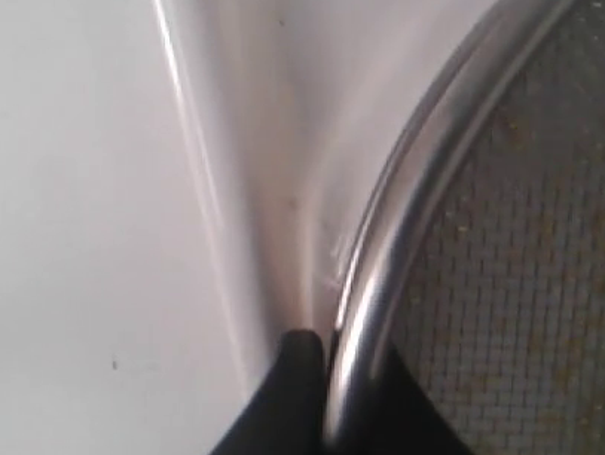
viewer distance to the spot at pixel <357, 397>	95 millimeters.
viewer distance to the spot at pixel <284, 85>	126 millimeters.
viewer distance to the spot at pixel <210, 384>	135 millimeters.
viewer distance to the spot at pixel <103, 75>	124 millimeters.
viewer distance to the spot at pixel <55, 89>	124 millimeters.
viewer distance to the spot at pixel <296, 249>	131 millimeters.
